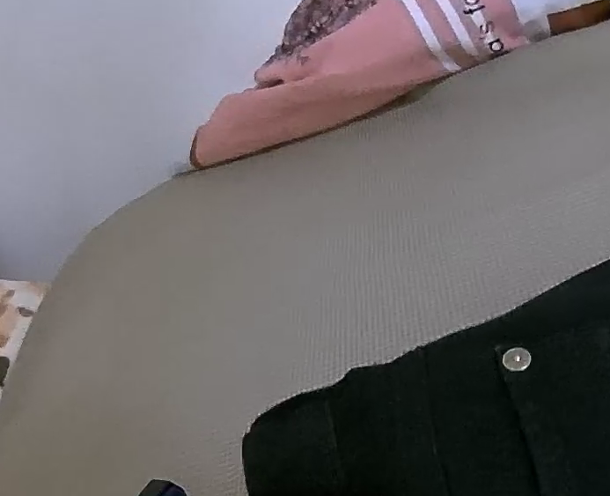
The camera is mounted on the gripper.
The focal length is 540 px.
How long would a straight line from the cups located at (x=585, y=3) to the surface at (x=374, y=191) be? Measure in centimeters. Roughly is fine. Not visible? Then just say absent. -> absent
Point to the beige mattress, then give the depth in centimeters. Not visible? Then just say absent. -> (x=328, y=225), 38 cm
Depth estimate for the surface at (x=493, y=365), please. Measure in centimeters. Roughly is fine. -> 18
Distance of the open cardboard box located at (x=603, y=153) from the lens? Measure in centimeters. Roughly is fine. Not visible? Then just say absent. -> absent
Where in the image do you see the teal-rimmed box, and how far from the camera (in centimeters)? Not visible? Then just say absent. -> absent
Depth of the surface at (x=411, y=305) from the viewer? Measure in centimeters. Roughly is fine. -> 28
